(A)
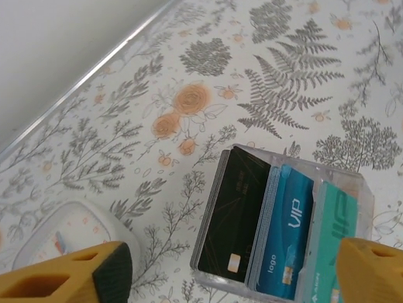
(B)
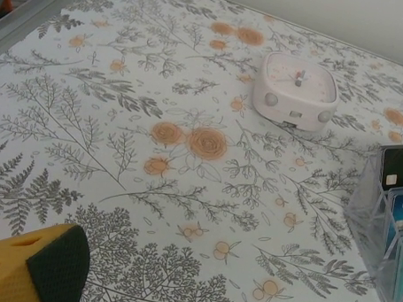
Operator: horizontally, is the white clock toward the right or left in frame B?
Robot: Right
